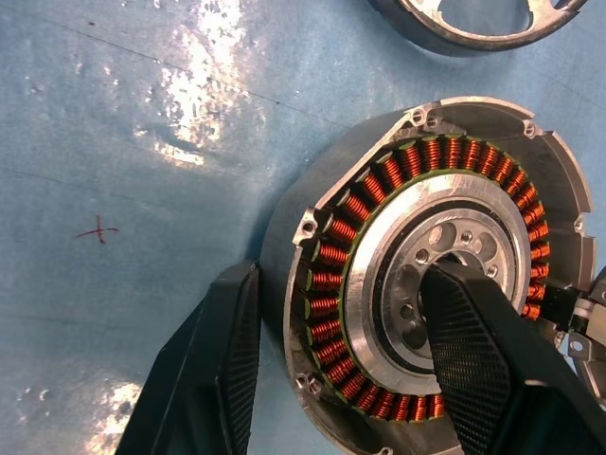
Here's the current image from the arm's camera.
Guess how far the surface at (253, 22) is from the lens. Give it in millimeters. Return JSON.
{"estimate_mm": 100}
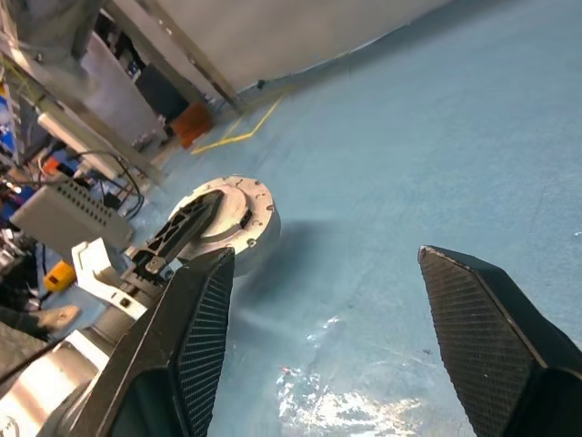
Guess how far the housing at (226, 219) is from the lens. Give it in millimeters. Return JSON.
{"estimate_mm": 273}
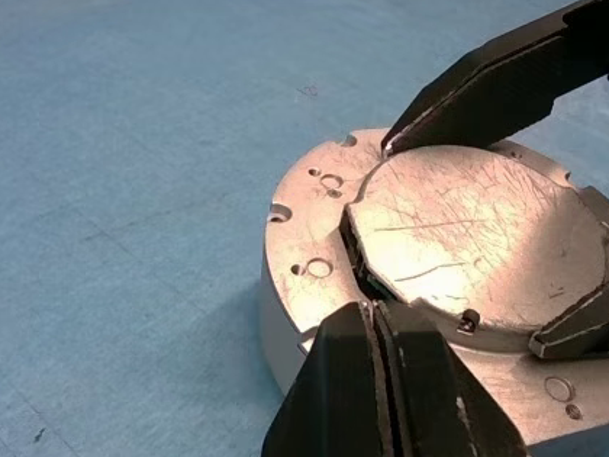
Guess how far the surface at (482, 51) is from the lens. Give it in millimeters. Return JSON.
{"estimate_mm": 143}
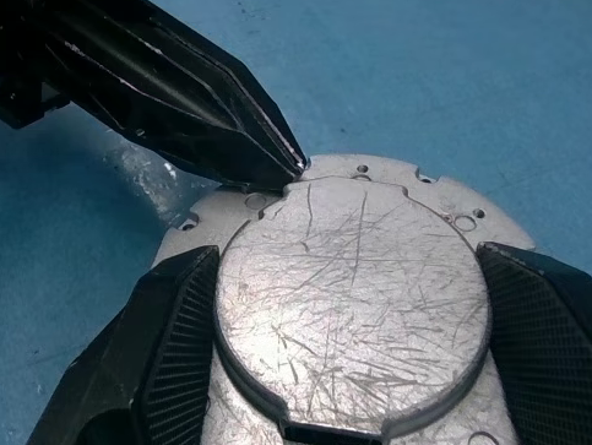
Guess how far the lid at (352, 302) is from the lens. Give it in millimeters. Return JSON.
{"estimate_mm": 95}
